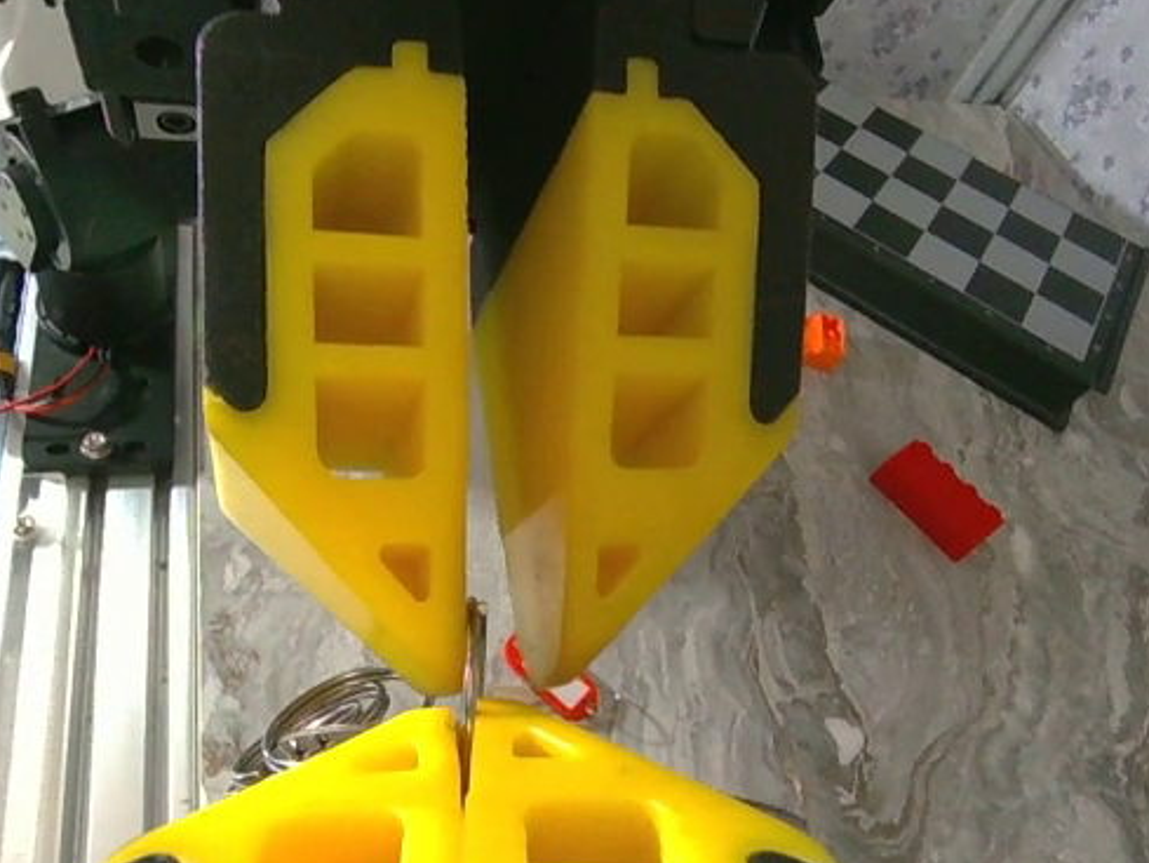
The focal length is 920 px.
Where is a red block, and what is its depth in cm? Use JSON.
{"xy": [922, 485], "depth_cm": 50.3}
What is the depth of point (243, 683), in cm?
39.3
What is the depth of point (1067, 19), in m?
0.795
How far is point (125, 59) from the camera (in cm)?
11.8
